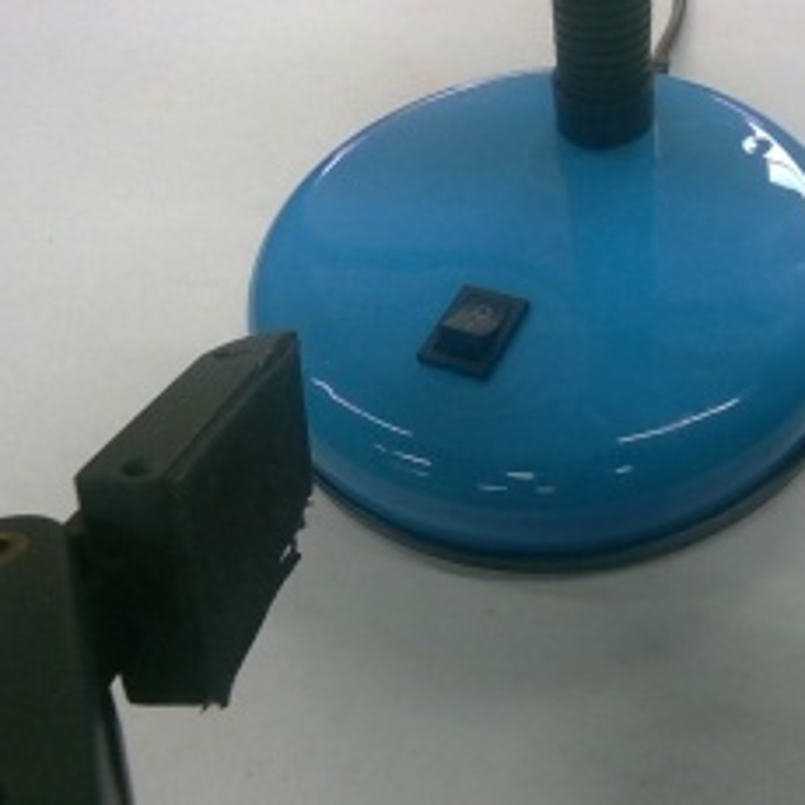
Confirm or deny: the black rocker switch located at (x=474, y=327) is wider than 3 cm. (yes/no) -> No
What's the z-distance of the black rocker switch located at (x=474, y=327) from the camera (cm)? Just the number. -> 15
